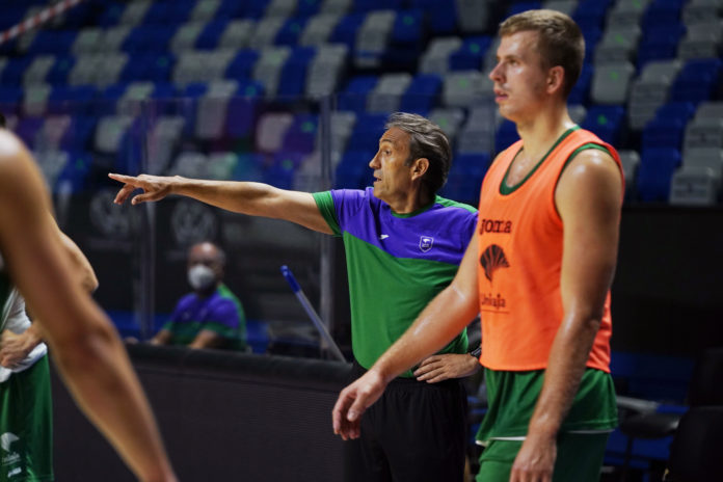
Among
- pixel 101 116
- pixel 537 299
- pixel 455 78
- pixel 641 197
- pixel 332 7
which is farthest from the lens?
pixel 332 7

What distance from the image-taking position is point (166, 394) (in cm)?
527

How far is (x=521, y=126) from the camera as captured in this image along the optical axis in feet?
7.91

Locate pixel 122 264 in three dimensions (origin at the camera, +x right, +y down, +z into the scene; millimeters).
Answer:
(-1410, 138, 5930)

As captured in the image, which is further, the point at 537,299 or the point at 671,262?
the point at 671,262

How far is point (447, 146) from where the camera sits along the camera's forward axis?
373 cm

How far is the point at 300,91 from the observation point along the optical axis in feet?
37.9

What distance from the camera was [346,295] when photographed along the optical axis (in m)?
5.23

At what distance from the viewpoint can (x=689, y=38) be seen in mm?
9500

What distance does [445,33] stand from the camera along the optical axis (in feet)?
40.9

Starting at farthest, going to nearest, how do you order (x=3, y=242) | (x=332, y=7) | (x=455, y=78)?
1. (x=332, y=7)
2. (x=455, y=78)
3. (x=3, y=242)

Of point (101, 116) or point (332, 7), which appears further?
point (332, 7)

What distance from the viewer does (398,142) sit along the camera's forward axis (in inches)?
143

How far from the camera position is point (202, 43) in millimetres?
13672

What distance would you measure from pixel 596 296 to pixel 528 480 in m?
0.42

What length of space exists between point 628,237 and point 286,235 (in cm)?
259

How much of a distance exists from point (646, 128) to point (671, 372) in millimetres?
2779

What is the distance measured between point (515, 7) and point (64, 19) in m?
7.75

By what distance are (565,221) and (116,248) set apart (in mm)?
4195

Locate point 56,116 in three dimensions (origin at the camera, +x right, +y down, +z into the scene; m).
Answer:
(-1.87, -0.76, 6.16)

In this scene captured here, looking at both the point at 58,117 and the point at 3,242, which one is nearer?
the point at 3,242

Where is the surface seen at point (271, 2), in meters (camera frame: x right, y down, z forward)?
(-1.25, -3.33, 14.05)

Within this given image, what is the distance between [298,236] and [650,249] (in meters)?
2.62
